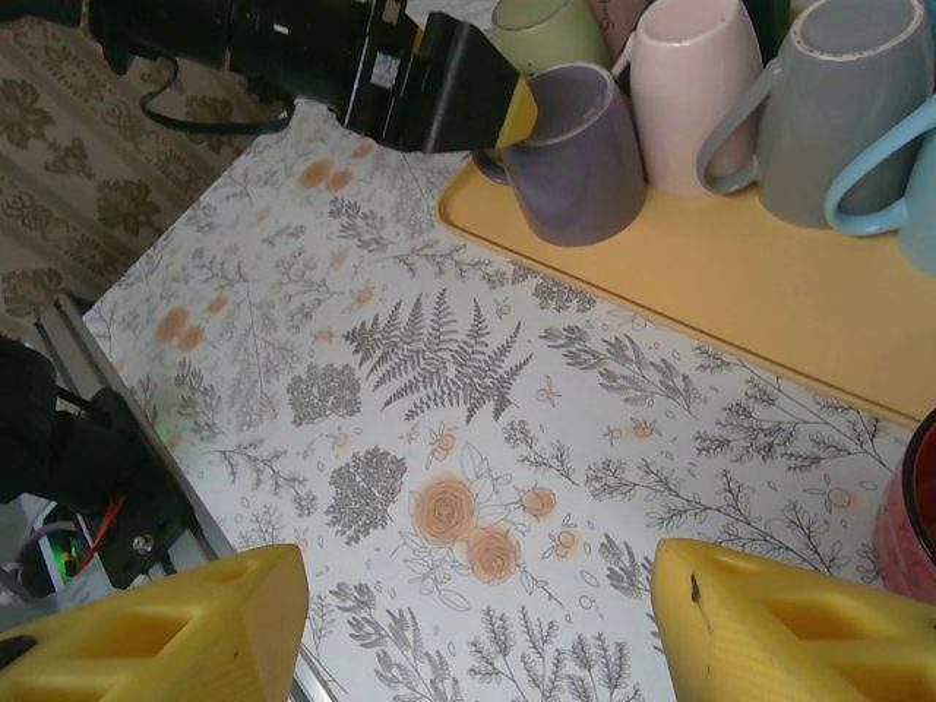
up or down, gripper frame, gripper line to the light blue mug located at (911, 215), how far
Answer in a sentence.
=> That's 12 mm up, gripper frame.
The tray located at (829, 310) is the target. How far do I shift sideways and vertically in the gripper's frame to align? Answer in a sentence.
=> The in-plane displacement from the gripper axis to the tray located at (829, 310) amounts to 192 mm to the right and 37 mm down.
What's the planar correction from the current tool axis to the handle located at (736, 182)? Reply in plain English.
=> 163 mm to the right and 18 mm up to line up with the handle located at (736, 182).
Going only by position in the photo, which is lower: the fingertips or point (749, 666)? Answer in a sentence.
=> In the photo, point (749, 666) appears lower than the fingertips.
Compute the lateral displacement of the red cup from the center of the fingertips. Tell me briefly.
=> Around 140 mm to the right.
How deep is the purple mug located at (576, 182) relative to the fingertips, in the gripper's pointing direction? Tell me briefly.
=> Something like 286 mm.
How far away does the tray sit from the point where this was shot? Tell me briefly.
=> 304 mm, roughly.
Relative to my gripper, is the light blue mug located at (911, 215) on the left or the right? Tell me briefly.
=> Should be right.
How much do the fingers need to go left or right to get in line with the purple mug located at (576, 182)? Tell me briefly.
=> 64 mm to the right, roughly.
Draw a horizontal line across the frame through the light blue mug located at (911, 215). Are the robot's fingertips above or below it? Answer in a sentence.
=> In the frame, the robot's fingertips are below the light blue mug located at (911, 215).
